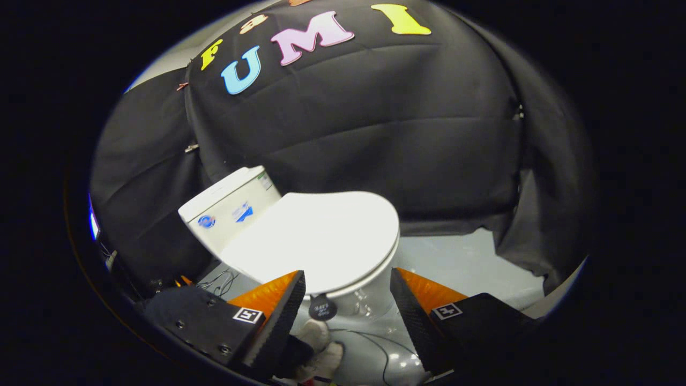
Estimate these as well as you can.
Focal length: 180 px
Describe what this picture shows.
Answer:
A wide-angle view from above a gripper shows a white toilet in front of a black fabric backdrop with colorful letters on it.
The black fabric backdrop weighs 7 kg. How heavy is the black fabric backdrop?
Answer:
7 kg
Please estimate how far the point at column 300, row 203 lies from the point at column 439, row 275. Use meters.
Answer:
About 0.522 metres
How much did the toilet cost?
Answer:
The photo doesn't show a price, so I can't tell what the toilet cost.
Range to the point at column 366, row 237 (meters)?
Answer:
About 0.290 metres
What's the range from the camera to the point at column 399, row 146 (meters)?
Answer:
About 0.600 metres
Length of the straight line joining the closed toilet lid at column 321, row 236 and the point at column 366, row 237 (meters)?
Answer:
About 0.092 metres
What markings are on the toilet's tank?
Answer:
The tank has blue stickers on it, one of them round.
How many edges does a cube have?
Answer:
12 edges
